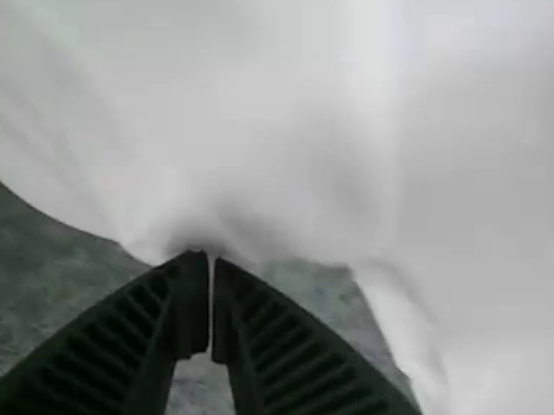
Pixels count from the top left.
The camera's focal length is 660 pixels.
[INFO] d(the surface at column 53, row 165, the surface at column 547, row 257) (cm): 10.6
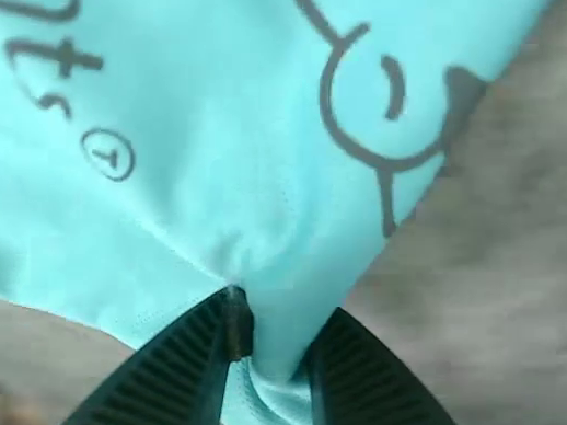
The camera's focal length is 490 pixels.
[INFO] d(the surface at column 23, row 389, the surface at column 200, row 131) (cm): 16.8
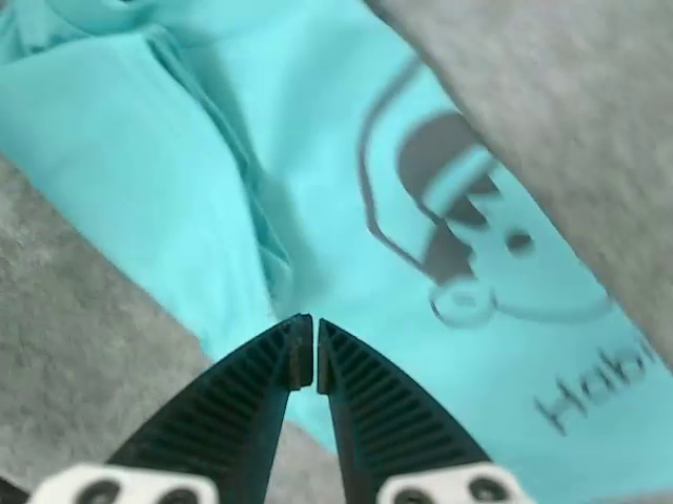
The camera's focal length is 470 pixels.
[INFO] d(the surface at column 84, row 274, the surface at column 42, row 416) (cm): 8.5
